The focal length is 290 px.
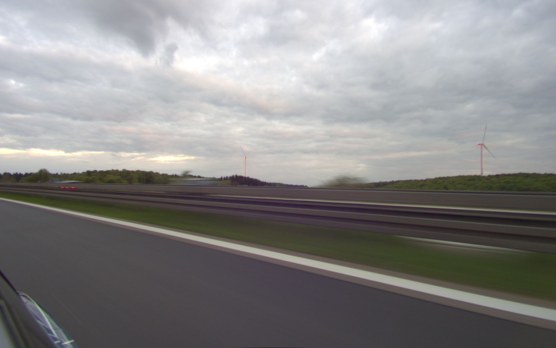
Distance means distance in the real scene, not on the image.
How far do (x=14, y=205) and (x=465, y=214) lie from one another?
903 inches

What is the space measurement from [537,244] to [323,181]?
21.7m

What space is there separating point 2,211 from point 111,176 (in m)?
49.3

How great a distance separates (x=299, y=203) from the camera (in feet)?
28.2

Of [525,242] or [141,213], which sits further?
[141,213]

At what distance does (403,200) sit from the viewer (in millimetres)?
4949

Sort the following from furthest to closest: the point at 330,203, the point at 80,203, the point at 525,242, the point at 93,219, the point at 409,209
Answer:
1. the point at 80,203
2. the point at 93,219
3. the point at 330,203
4. the point at 409,209
5. the point at 525,242

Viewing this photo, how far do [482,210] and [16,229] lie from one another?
1247 centimetres

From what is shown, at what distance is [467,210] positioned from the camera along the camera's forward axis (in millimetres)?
6228

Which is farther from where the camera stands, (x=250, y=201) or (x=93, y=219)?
(x=93, y=219)

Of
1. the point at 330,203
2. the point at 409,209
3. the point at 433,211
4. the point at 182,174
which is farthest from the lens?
the point at 182,174

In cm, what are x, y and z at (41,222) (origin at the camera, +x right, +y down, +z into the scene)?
(-810, 169, 1006)

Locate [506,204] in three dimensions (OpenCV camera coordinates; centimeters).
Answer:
(330, 44, 410)

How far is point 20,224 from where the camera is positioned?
9.67m

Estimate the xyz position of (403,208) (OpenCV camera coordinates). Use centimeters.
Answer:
(314, 84, 697)

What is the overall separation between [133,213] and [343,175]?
19449mm

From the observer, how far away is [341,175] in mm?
26547

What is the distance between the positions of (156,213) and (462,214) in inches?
379

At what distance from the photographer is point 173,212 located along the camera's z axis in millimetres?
9996

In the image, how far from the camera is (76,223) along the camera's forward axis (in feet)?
32.0

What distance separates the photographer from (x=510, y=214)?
5446 millimetres

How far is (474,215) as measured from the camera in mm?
5930

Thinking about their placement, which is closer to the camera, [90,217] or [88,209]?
[90,217]
